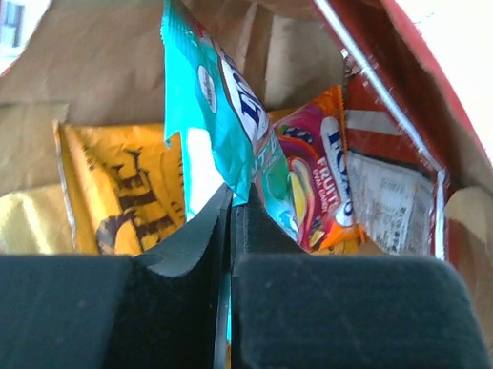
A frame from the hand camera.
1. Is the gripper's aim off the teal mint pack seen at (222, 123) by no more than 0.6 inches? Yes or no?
no
